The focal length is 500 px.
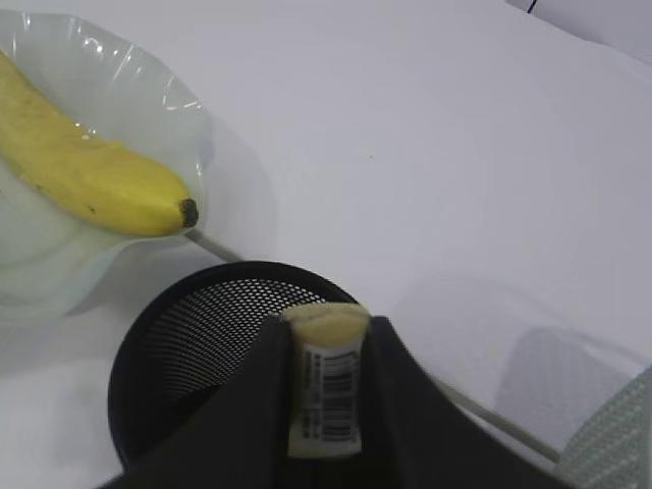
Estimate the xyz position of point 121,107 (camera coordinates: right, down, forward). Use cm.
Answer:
(-12.7, -7.3, 31.1)

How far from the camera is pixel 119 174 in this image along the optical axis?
231mm

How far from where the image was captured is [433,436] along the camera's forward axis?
7.1 centimetres

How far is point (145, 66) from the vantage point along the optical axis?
30.9 centimetres

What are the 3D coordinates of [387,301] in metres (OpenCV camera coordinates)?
(0.036, 0.046, 0.301)

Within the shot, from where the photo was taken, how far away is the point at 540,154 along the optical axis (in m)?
0.451

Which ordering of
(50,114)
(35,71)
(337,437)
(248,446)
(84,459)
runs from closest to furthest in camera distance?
(248,446), (337,437), (84,459), (50,114), (35,71)

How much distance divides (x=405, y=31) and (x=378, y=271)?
0.340 m

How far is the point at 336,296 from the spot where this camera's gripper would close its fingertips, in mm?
50

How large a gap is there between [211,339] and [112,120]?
0.187 m

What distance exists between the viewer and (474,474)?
0.201 feet

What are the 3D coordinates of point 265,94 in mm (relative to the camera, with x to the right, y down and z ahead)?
(-51, -107, 409)

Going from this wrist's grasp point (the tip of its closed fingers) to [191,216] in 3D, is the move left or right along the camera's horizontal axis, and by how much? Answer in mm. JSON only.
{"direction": "left", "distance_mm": 59}

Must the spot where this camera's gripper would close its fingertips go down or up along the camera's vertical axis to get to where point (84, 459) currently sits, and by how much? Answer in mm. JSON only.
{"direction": "down", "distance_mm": 71}

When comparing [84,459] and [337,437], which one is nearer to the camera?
[337,437]

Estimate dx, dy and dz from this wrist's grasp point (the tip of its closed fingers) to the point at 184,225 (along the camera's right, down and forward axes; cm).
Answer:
(-6.2, -2.5, 10.0)

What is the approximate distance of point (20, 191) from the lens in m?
0.283

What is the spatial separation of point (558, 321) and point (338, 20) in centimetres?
36.8

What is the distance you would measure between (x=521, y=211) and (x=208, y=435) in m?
0.362

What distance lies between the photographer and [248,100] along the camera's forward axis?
39.8 centimetres

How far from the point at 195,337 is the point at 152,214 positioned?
0.218 ft

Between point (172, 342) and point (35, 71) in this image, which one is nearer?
point (172, 342)

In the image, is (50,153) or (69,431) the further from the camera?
(50,153)

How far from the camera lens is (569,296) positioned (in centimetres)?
34.1

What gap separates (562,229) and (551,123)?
152 mm

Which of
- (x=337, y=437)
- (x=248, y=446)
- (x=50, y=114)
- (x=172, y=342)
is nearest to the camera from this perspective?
(x=248, y=446)

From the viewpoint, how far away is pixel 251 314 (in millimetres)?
183
